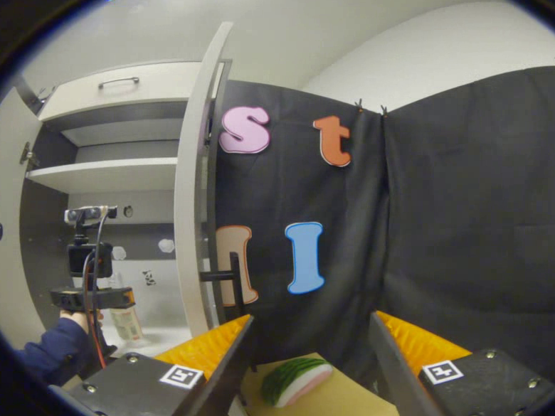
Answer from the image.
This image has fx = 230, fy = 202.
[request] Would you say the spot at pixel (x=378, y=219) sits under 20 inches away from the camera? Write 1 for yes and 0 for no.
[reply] 0
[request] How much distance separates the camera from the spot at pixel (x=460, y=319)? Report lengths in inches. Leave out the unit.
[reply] 19.5
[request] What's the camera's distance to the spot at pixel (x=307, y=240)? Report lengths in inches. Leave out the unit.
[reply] 32.0
